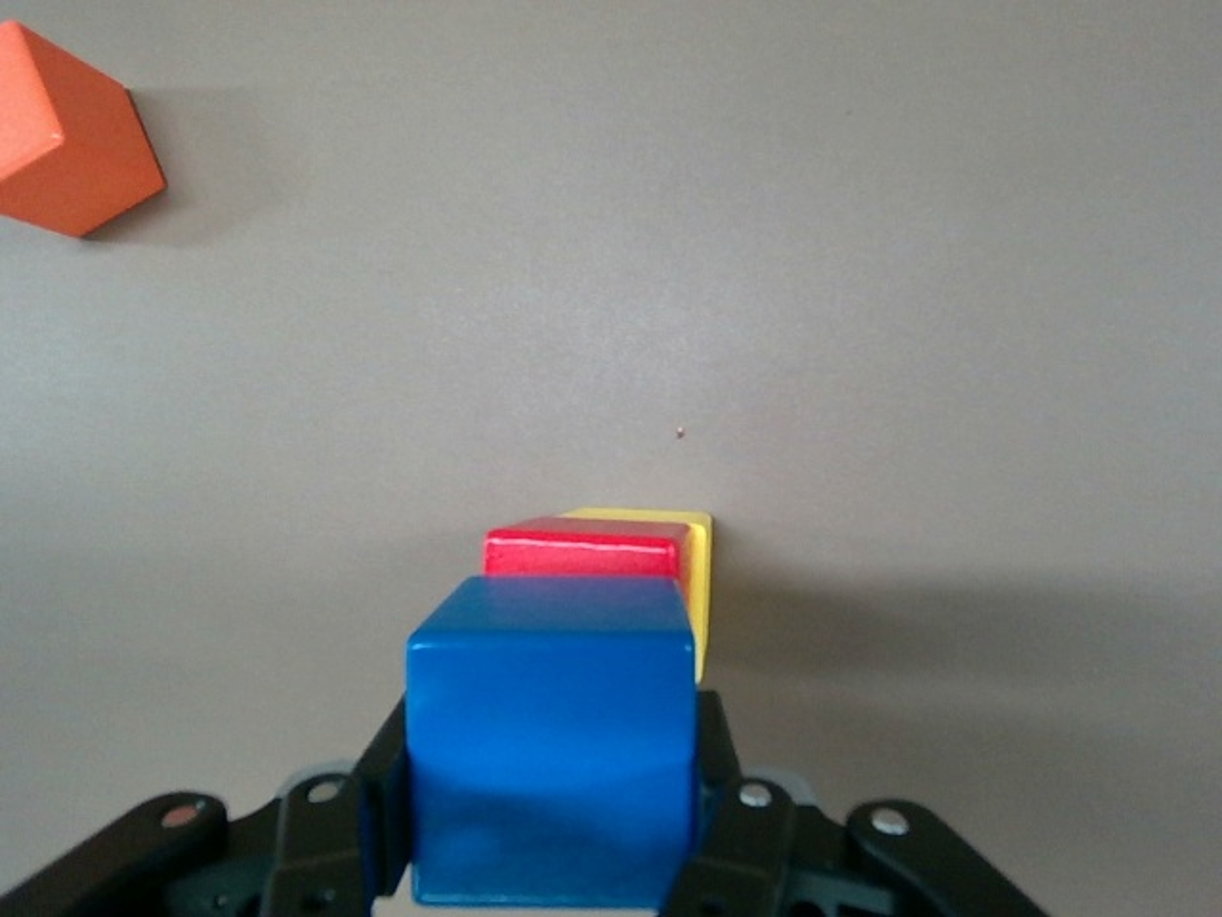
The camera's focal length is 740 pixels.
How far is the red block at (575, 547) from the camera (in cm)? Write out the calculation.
Real size ≈ 4.8 cm
Edges: (486, 543), (687, 553)
Size in pixels = √((687 − 486)² + (553 − 543)²) = 201 px
Distance = focal length × real size / size in pixels = 740 × 4.8 / 201 = 17.7 cm
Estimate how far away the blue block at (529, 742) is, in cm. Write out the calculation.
Real size ≈ 5.0 cm
Edges: (409, 742), (694, 742)
Size in pixels = 694 − 409 = 285 px
Distance = focal length × real size / size in pixels = 740 × 5.0 / 285 = 13.0 cm
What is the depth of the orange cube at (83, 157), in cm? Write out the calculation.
Real size ≈ 6.9 cm
Edges: (83, 62), (83, 234)
Size in pixels = 234 − 62 = 172 px
Distance = focal length × real size / size in pixels = 740 × 6.9 / 172 = 29.7 cm
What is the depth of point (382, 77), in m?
0.300
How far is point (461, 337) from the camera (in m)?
0.295
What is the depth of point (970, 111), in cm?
26.0
